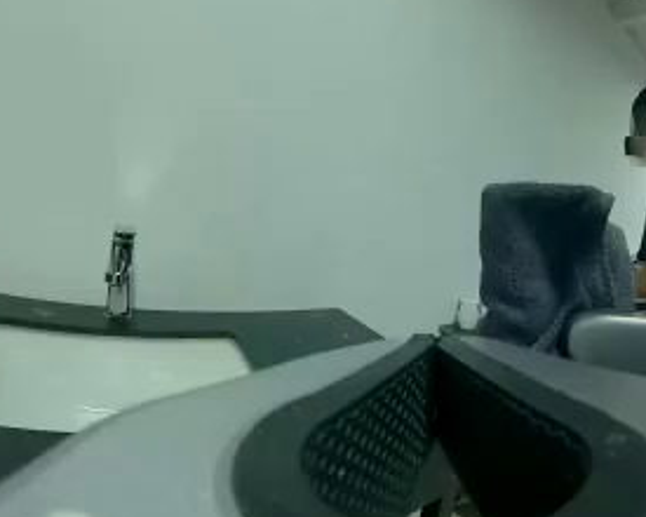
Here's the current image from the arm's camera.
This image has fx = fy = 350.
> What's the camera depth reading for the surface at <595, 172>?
59.8 in
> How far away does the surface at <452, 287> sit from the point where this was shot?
43.8 in
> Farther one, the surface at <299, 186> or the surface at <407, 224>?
The surface at <407, 224>
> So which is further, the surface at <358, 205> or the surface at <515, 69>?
The surface at <515, 69>
